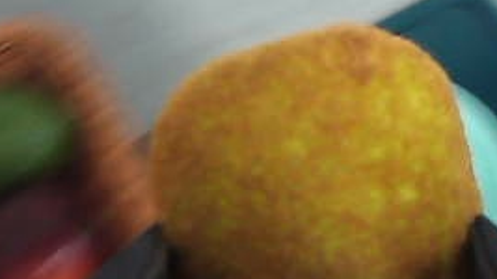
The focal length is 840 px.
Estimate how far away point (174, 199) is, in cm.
11.1
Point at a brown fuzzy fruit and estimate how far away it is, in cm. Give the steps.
Location: (317, 185)
Edge pixels: (176, 270), (462, 249)
Size in pixels = √((462 − 176)² + (270 − 249)²) = 287 px
Physical size ≈ 3.7 cm
Distance = focal length × physical size / size in pixels = 840 × 3.7 / 287 = 10.8 cm
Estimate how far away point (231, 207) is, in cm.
10.5
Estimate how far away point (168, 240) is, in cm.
11.4
